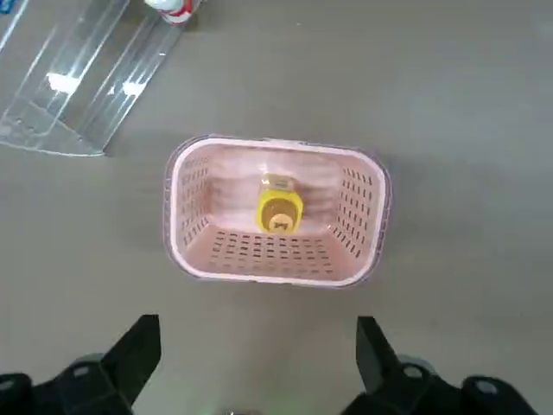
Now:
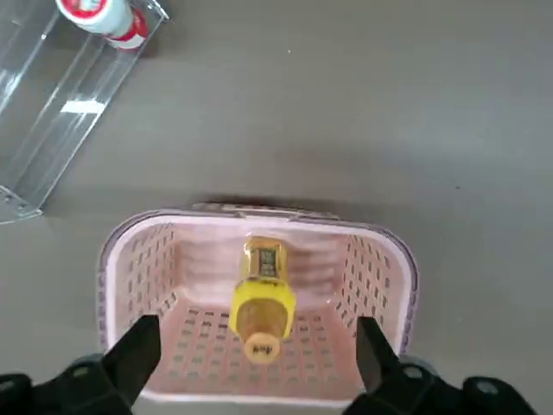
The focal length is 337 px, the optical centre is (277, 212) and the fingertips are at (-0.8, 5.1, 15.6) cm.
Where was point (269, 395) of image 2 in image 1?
[283, 277]
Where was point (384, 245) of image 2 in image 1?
[367, 164]
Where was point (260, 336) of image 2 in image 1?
[280, 216]
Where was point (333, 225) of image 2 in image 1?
[330, 147]
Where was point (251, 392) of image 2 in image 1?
[269, 274]
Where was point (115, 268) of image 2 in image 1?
[177, 176]
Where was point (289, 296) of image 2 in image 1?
[298, 199]
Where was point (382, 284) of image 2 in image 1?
[366, 199]
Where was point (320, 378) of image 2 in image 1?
[321, 270]
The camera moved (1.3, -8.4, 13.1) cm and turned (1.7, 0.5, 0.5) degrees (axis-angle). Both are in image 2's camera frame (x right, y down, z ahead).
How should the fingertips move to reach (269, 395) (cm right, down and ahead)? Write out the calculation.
Match in image 1: (283, 277)
Lens distortion: small
Corrected for the turn = (283, 277) rotated by (-1.7, -0.5, -0.5) degrees = (281, 287)
Disparity in y = 287 - 395 = -108 px
Pixels from centre = 287 - 212 = 75 px
Depth = (focal length * move down - pixels from centre * move ahead) / disparity = (337 * (-8.4) - 75 * 13.1) / (-108) = (-2830.8 - 982.5) / (-108) = -3813.3 / (-108) = 35.3 cm
Right of the camera ~ -0.9 cm
Down from the camera ~ 19.4 cm
Offset = (right, down, depth) - fingertips = (-0.9, 19.4, 35.3) - (-0.8, 5.1, 15.6) = (-0.1, 14.3, 19.7) cm
Is that point where the fingertips would close? no
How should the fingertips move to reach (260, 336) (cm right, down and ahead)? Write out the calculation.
Match in image 1: (280, 216)
Lens distortion: small
Corrected for the turn = (280, 216) rotated by (-1.7, -0.5, -0.5) degrees = (277, 226)
Disparity in y = 226 - 336 = -110 px
Pixels from centre = 226 - 212 = 14 px
Depth = (focal length * move down - pixels from centre * move ahead) / disparity = (337 * (-8.4) - 14 * 13.1) / (-110) = (-2830.8 - 183.4) / (-110) = -3014.2 / (-110) = 27.4 cm
Right of the camera = (x - centre x) * depth / focal length = (260 - 277) * 27.4 / 337 = -1.4 cm
Down from the camera = (y - centre y) * depth / focal length = (336 - 212) * 27.4 / 337 = 10.1 cm
Offset = (right, down, depth) - fingertips = (-1.4, 10.1, 27.4) - (-0.8, 5.1, 15.6) = (-0.6, 5.0, 11.8) cm
Is that point where the fingertips would close? no
